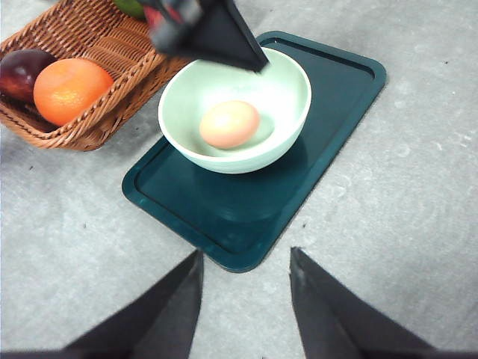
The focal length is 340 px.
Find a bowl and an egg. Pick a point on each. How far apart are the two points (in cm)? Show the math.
Bowl: at (279, 91), depth ≈ 32.6 cm
Egg: at (229, 123), depth ≈ 30.4 cm
Difference across the image ≈ 5.8 cm
Depth difference = 32.6 − 30.4 = 2.2 cm
Distance = √(difference across the image² + depth difference²) = √(5.8² + 2.2²) = 6.2 cm
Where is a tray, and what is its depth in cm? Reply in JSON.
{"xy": [233, 216], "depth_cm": 30.1}
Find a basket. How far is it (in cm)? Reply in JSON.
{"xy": [88, 29], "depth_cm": 44.6}
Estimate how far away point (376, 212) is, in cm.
28.7
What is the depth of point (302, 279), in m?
0.10
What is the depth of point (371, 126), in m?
0.33
